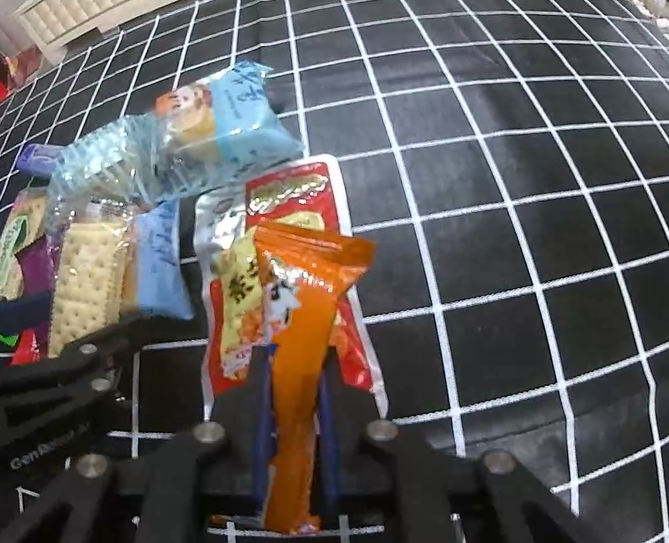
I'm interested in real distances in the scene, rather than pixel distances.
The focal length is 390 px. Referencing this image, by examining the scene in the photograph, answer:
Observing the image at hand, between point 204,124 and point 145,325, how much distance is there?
0.111 metres

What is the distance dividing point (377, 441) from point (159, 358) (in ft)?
0.453

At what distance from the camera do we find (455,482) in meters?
0.069

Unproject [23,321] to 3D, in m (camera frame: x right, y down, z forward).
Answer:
(-0.158, 0.028, 0.150)

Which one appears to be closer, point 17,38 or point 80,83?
point 80,83

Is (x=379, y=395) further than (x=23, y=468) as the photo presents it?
Yes

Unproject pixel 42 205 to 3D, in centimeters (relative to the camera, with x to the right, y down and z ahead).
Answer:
(-21.3, -4.7, 22.1)

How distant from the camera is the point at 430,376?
15.5 cm

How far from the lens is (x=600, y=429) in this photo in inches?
5.13

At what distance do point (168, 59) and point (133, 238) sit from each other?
0.217 m

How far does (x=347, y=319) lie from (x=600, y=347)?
12.1 cm

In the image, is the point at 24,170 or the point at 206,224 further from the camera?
the point at 24,170

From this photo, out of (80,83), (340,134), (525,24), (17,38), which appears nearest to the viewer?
(340,134)

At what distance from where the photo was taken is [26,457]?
7.3cm

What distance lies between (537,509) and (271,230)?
10.3 centimetres

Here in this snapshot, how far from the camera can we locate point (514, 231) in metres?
0.174

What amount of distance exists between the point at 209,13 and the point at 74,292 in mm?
315

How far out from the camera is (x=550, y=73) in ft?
0.699

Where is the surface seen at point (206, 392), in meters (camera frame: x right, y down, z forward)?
(-0.057, 0.056, 0.163)

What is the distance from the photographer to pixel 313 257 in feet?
0.374

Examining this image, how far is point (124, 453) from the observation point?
15.6 centimetres

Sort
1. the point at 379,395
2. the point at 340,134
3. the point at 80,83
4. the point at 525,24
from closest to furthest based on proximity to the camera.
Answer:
the point at 379,395, the point at 340,134, the point at 525,24, the point at 80,83

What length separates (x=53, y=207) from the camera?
189mm
